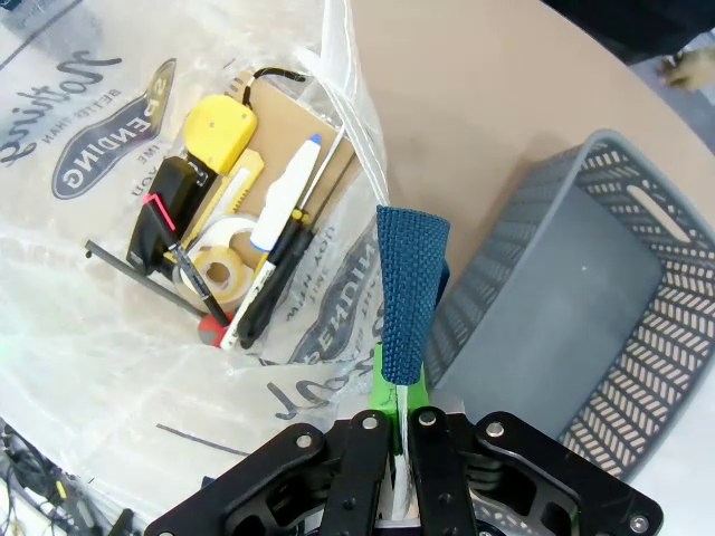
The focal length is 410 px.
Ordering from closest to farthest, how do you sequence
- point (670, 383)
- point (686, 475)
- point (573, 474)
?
point (573, 474)
point (670, 383)
point (686, 475)

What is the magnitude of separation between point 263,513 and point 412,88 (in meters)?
0.367

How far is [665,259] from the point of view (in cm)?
36.0

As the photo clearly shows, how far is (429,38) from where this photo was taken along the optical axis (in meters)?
0.349

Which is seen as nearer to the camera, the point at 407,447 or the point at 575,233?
the point at 407,447

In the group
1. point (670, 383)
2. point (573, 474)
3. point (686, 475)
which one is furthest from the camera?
point (686, 475)

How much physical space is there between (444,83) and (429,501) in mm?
372

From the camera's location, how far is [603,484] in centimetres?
7.1

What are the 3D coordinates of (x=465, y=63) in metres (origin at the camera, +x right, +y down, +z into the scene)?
(0.100, -0.209, 0.353)

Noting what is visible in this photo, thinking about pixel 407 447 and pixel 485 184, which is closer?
pixel 407 447

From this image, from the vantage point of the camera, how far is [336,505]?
7.4 cm

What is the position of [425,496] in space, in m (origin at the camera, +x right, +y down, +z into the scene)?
(0.013, 0.045, 0.074)

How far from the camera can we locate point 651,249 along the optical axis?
1.205 ft

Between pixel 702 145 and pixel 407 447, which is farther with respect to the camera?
pixel 702 145

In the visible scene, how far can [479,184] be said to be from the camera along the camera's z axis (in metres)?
0.369

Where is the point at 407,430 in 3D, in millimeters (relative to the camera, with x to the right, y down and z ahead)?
(11, 41, 101)

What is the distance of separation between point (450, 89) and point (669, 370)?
34.4cm

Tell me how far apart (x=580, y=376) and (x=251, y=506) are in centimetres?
41.3

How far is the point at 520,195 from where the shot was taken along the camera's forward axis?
0.345 metres

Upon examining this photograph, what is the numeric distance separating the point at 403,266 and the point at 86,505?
0.647 meters

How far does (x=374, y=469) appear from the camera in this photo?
84mm

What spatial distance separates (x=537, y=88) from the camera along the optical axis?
356 mm

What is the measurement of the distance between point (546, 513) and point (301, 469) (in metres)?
0.061
